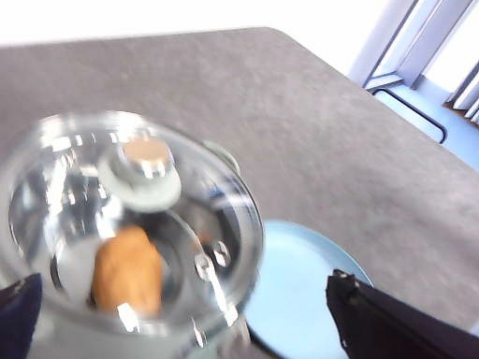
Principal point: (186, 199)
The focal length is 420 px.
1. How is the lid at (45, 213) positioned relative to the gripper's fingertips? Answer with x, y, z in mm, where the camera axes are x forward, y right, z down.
(260, -130, -14)
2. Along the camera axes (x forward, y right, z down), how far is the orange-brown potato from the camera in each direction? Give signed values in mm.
(371, -51, 61)
